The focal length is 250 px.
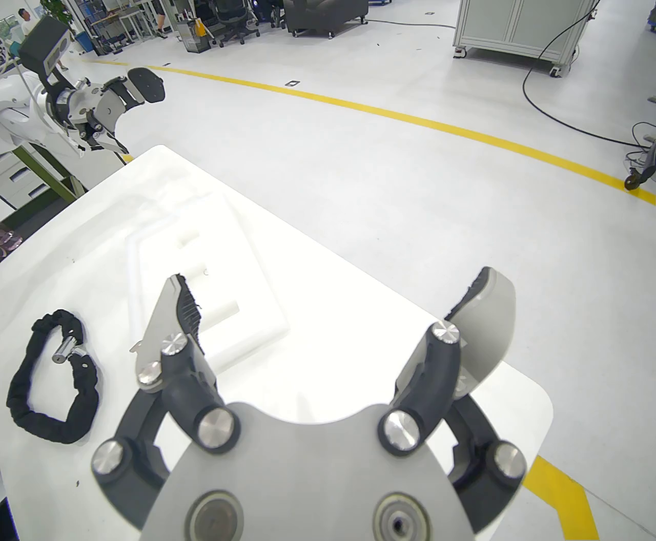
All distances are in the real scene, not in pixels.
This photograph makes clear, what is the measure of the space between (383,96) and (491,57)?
1.31 m

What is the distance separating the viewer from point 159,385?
0.258 ft

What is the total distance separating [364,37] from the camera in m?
2.76

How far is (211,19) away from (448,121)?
3.64 meters

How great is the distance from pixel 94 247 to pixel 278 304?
460 mm

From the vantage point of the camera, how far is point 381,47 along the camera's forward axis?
2502 mm

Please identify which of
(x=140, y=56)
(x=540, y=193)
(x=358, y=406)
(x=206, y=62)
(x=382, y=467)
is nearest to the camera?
(x=382, y=467)

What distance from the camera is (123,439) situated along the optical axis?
0.218 ft

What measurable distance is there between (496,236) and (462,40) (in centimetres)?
221.8

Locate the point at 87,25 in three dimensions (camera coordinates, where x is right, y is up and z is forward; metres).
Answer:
(-3.918, 4.114, 3.644)

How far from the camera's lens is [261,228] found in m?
0.45

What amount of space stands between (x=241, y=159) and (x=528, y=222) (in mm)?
1715

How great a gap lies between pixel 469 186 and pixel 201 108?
2402mm

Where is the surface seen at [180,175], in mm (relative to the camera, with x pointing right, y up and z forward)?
(-333, 215, 588)

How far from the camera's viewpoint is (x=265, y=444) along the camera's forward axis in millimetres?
56

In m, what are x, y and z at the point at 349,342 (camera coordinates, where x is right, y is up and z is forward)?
(0.042, -0.105, 0.321)

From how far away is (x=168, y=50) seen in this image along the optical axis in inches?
149.32

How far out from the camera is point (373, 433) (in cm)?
5.8

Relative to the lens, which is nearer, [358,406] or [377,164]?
[358,406]

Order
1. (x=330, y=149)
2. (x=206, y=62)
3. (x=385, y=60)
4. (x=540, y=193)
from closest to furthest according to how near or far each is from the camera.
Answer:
1. (x=540, y=193)
2. (x=330, y=149)
3. (x=385, y=60)
4. (x=206, y=62)

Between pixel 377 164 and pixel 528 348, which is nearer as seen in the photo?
pixel 528 348

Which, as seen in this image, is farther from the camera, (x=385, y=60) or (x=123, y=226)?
(x=385, y=60)

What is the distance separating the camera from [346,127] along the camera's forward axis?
67.14 inches
